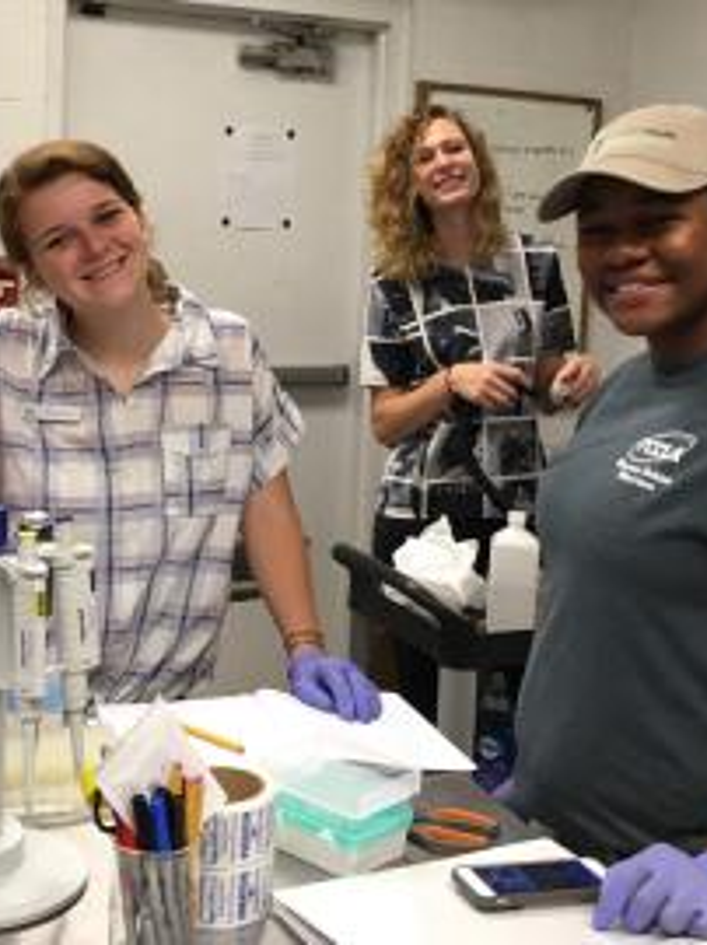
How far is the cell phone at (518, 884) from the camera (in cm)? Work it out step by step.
Edge pixels: (457, 889), (602, 878)
True span across the line of sight ≈ 12.4 cm
Apparent span = √((602 - 457)² + (889 - 878)²) = 145 px
Focal length ≈ 1450 px
Distance from the camera = focal length · true span / apparent span = 1450 · 12.4 / 145 = 124.0 cm
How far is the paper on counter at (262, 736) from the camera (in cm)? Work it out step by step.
Edge pixels: (101, 722), (444, 734)
True span across the line of sight ≈ 36.4 cm
Apparent span = √((444 - 101)² + (734 - 722)²) = 343 px
Distance from the camera = focal length · true span / apparent span = 1450 · 36.4 / 343 = 153.9 cm
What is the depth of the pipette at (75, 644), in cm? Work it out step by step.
Edge pixels: (68, 522), (84, 795)
True span across the line of sight ≈ 24.0 cm
Apparent span = √((84 - 68)² + (795 - 522)²) = 273 px
Distance from the camera = focal length · true span / apparent span = 1450 · 24.0 / 273 = 127.5 cm
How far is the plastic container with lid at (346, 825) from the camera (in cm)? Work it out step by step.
Edge pixels: (274, 817), (413, 817)
True span across the line of sight ≈ 12.8 cm
Apparent span = 413 - 274 = 139 px
Distance from the camera = focal length · true span / apparent span = 1450 · 12.8 / 139 = 133.5 cm
